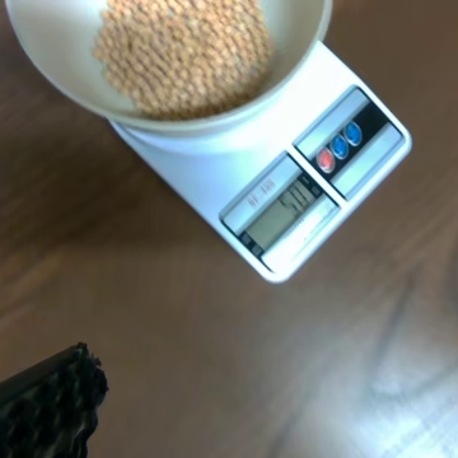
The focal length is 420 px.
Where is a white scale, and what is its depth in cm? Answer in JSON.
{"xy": [302, 163], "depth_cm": 29.1}
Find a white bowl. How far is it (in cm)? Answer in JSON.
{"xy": [55, 24], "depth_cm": 23.4}
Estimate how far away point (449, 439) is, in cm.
29.3
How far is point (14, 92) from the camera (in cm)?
30.0
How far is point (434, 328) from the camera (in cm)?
30.3
